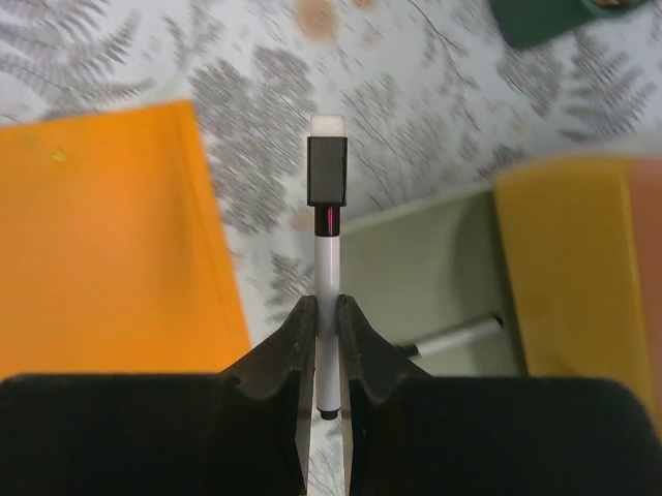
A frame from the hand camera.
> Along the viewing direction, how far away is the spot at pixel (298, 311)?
Close to 12.1cm.
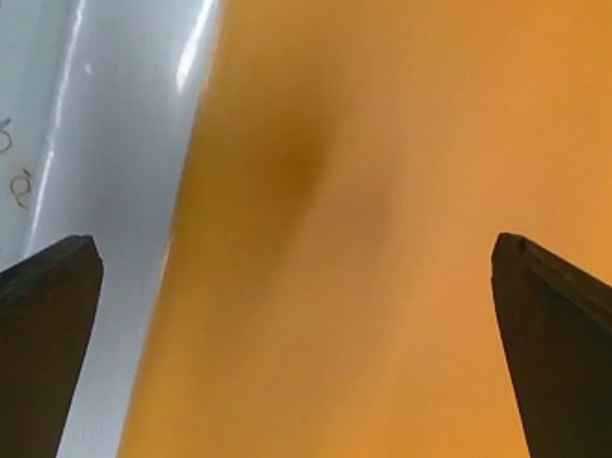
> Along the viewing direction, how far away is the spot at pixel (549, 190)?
Close to 21.3cm.
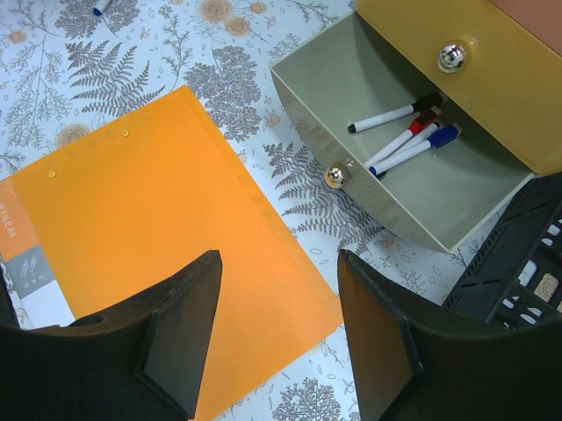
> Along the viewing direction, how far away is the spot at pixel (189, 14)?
Close to 43.5cm.
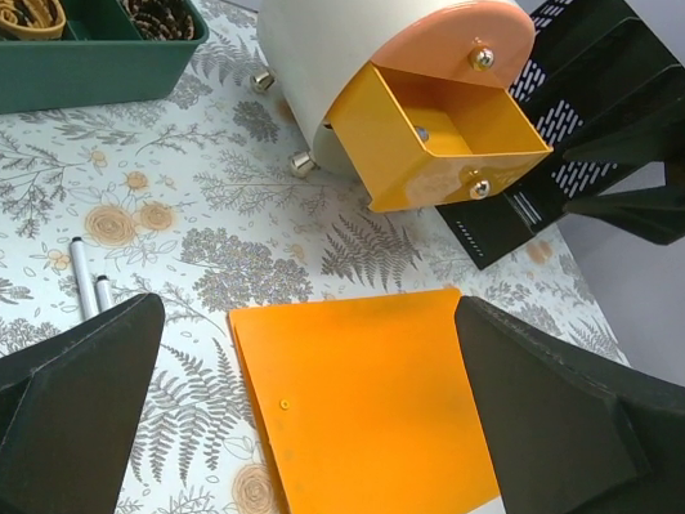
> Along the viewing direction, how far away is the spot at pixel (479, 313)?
Close to 13.5cm.
